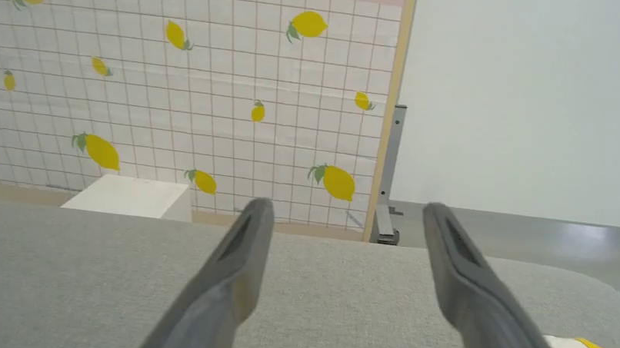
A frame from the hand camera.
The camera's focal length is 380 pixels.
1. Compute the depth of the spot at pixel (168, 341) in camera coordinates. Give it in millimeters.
67 millimeters.
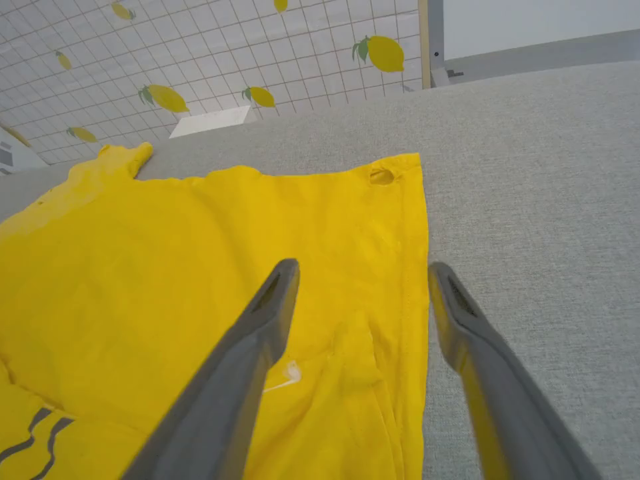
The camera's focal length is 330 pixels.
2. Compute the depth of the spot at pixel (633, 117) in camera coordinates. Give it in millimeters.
244 millimeters.
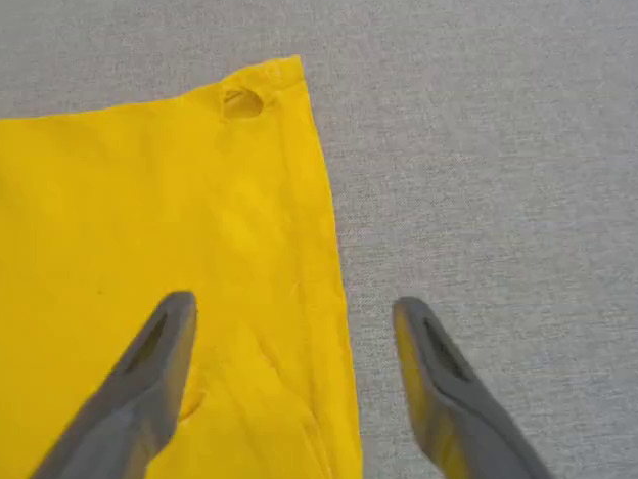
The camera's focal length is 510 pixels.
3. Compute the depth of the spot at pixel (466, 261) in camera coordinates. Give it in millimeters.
203 millimeters.
